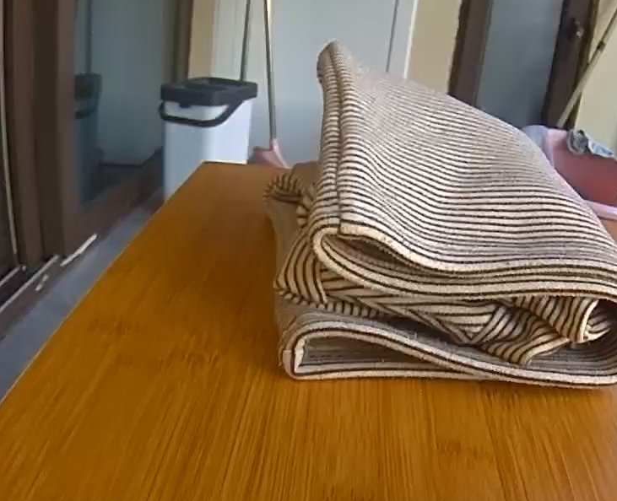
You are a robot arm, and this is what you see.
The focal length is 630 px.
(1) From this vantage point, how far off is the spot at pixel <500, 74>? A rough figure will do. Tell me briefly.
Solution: Estimated at 194 centimeters.
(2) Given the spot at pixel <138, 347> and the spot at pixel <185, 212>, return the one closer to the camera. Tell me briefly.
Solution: The spot at pixel <138, 347> is closer to the camera.
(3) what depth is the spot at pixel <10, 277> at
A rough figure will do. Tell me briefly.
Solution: Close to 121 centimeters.
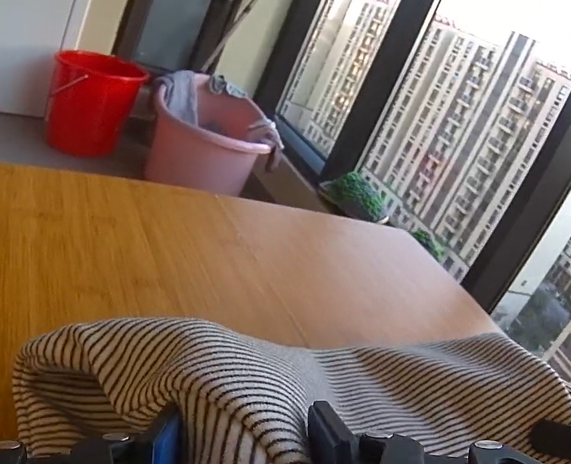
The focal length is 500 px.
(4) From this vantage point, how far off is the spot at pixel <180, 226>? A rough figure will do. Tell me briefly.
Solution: Estimated at 39 centimeters.
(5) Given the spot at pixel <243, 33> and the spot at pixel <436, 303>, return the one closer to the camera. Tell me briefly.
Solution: The spot at pixel <436, 303> is closer to the camera.
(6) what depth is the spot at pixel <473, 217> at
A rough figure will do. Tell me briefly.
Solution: Close to 117 centimeters.
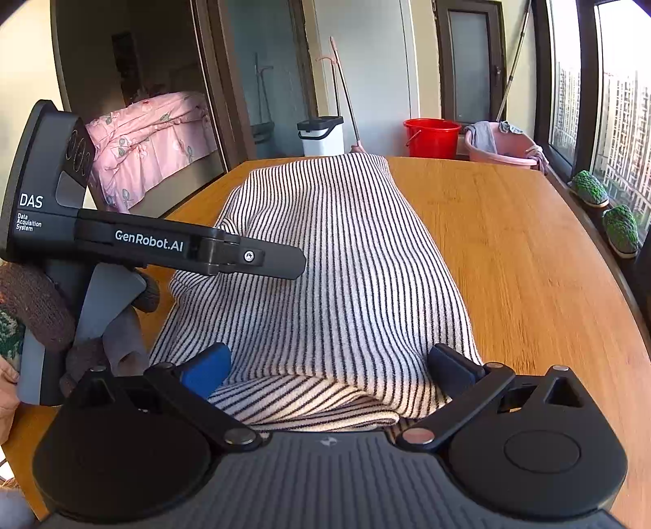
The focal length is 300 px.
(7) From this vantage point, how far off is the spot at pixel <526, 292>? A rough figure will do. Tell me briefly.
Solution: Estimated at 20 centimeters.
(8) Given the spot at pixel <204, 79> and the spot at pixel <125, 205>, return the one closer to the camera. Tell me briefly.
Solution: The spot at pixel <204, 79> is closer to the camera.
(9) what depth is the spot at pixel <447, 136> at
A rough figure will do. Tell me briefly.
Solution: Close to 145 centimeters.
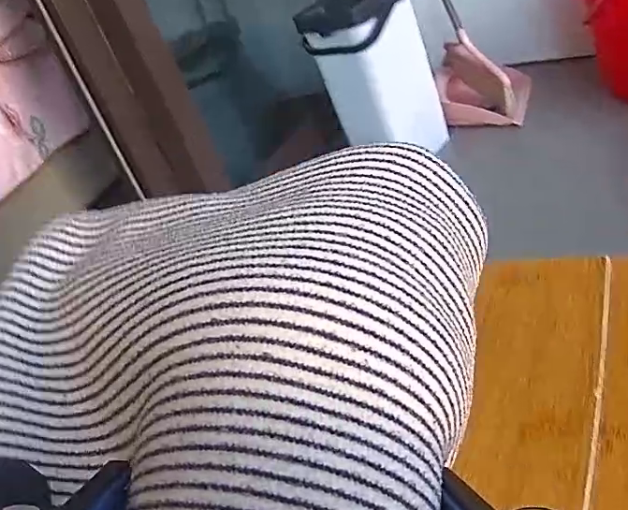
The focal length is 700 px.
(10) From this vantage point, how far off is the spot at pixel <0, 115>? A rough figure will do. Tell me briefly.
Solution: Estimated at 152 centimeters.
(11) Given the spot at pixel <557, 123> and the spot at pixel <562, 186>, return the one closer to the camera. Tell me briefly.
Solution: The spot at pixel <562, 186> is closer to the camera.
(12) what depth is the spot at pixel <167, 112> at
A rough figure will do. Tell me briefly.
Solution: Close to 119 centimeters.
